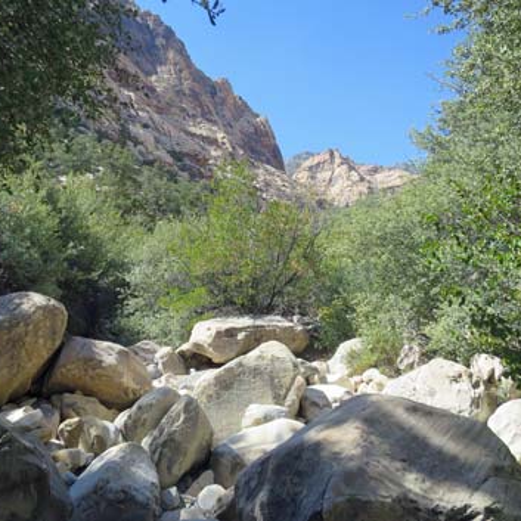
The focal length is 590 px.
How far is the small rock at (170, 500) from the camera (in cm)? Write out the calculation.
Endpoints: (167, 488), (174, 510)
Physical span ~ 25.2 cm
Apparent span = sqrt((174 - 167)**2 + (510 - 488)**2) = 23 px
Depth = focal length * physical span / apparent span = 590 * 25.2 / 23 = 646.4 cm
